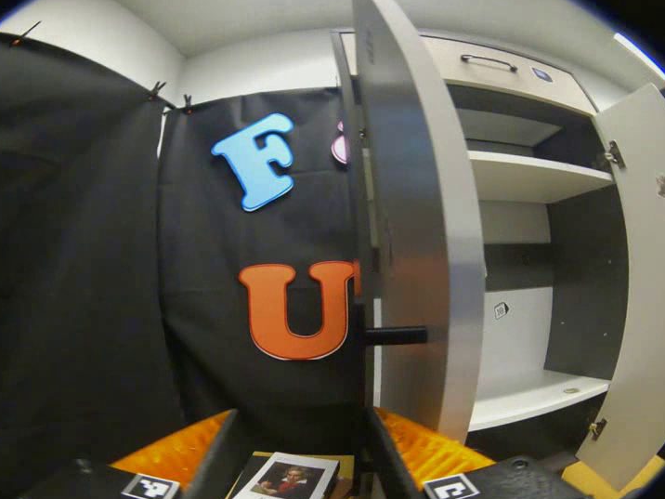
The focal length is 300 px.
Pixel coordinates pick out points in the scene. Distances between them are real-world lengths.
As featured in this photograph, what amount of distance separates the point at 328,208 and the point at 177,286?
501mm

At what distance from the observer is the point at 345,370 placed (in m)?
0.755

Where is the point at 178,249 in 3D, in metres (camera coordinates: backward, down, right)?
(-0.783, -0.010, -0.444)

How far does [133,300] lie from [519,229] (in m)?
0.974

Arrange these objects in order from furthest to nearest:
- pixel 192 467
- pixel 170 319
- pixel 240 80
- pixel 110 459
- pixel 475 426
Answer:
pixel 240 80 > pixel 170 319 > pixel 110 459 > pixel 475 426 > pixel 192 467

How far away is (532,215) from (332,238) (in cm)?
53.1

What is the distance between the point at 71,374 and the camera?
0.412m

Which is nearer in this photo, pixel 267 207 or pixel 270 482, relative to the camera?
pixel 270 482

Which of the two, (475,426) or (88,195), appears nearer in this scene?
(475,426)

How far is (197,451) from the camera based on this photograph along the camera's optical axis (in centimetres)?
8.6

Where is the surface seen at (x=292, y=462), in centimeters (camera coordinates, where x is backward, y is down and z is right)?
(-54.6, 58.6, -9.0)

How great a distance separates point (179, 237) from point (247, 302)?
298 mm

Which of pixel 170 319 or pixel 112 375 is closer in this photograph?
pixel 112 375

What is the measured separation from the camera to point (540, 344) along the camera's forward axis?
56.3 cm

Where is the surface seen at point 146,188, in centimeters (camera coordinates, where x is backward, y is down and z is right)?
(-72.1, -21.9, -52.6)

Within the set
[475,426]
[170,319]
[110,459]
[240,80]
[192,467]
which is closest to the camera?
[192,467]

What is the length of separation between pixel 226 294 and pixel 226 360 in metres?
0.218

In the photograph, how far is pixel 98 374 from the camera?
0.480 metres

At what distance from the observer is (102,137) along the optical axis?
1.862 feet

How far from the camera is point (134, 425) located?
517 millimetres

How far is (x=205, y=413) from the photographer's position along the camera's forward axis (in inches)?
28.51

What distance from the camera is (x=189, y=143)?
0.840 meters

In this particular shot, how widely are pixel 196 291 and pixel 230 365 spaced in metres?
0.263
